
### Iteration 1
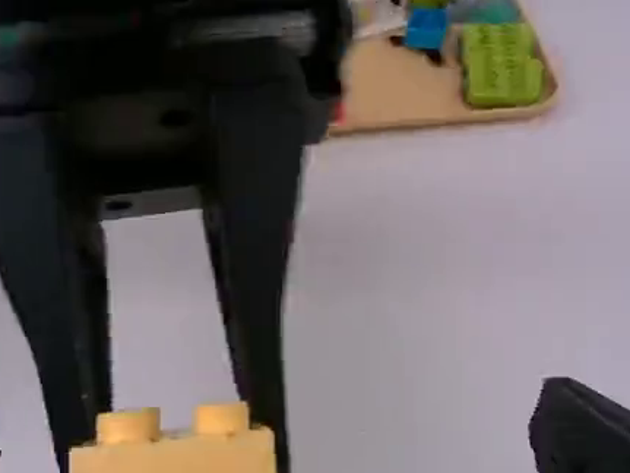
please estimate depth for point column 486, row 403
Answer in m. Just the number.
0.342

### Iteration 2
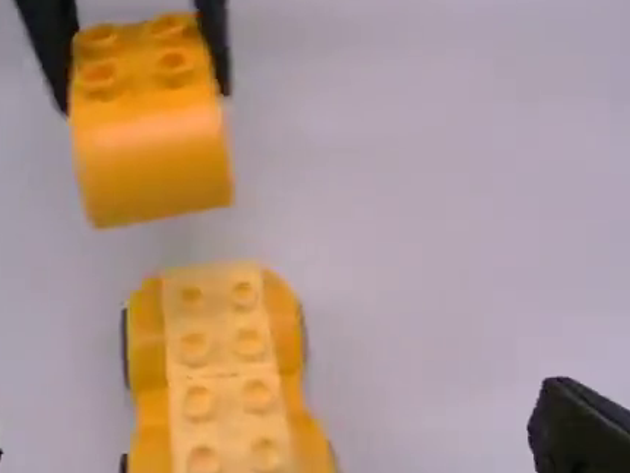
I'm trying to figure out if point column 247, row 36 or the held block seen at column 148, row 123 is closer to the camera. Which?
held block seen at column 148, row 123
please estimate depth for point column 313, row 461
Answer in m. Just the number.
0.151
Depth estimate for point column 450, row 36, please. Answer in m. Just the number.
0.361
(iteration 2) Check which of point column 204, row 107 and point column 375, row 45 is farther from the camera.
point column 375, row 45
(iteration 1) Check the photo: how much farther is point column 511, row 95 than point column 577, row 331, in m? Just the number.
0.096
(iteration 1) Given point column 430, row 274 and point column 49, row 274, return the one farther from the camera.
point column 430, row 274
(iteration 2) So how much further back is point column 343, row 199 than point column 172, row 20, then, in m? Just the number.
0.127
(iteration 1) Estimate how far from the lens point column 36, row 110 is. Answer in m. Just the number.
0.102
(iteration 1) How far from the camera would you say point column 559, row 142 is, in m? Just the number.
0.456
